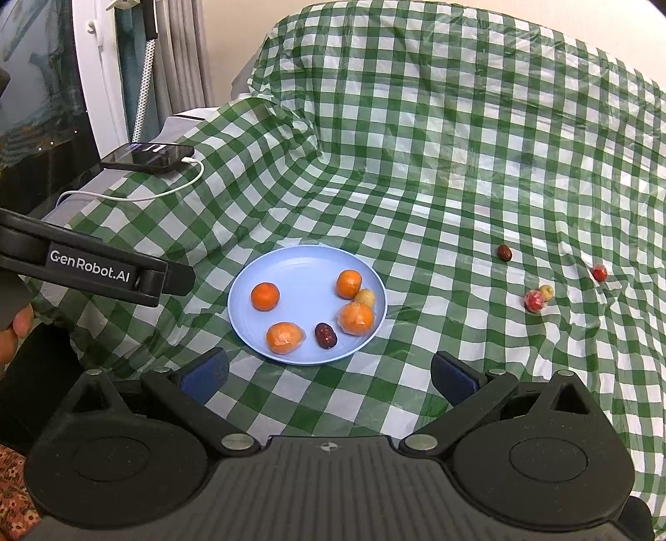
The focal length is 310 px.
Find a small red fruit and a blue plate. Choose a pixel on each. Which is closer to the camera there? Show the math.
Small red fruit: at (535, 301), depth ≈ 38.5 cm
Blue plate: at (306, 271), depth ≈ 45.0 cm
Depths: 38.5 < 45.0
Closer to the camera: small red fruit
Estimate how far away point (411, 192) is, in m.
0.624
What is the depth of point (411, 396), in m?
0.311
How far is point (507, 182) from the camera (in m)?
0.567
